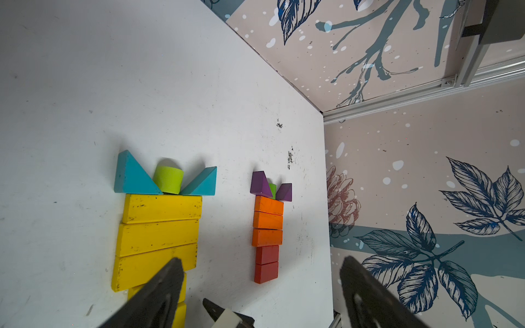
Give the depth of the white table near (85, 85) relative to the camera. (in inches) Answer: 7.5 in.
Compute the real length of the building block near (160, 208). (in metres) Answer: 0.091 m.
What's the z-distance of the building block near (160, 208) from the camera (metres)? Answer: 0.221 m.
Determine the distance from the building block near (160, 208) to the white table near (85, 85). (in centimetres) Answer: 14.5 cm.
